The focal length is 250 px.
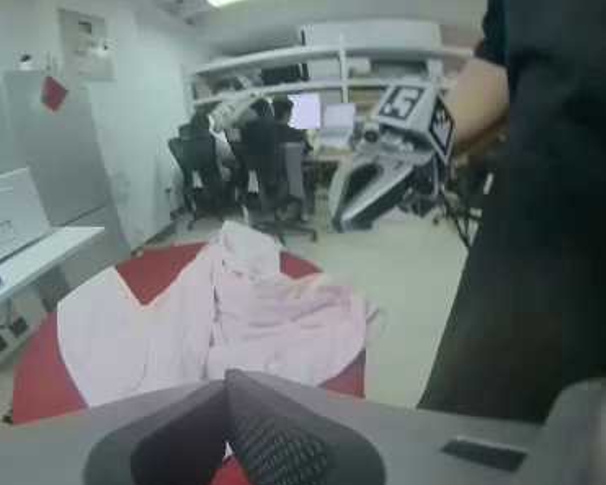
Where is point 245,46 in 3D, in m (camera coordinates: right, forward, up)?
(-0.713, 3.399, 3.221)

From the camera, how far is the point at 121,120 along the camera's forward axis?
1665 mm

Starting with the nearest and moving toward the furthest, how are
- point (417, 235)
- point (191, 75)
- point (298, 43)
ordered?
point (417, 235) < point (191, 75) < point (298, 43)

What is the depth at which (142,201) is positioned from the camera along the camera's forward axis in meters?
2.108

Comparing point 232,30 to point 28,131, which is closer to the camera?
point 28,131

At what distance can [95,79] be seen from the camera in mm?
1284

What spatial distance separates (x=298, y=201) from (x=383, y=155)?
1.812 m

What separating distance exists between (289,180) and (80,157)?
1508mm

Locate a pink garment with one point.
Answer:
[237, 307]

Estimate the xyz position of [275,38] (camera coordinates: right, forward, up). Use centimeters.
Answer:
(-22.1, 330.3, 319.7)

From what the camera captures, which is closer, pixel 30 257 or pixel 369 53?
pixel 30 257

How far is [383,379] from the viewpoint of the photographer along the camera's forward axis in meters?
1.044

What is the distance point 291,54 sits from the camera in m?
2.565

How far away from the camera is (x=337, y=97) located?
267.0 cm

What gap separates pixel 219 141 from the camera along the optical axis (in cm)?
214.3

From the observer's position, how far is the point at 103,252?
1.270m

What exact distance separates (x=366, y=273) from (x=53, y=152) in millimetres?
2047

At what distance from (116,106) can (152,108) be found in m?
0.518
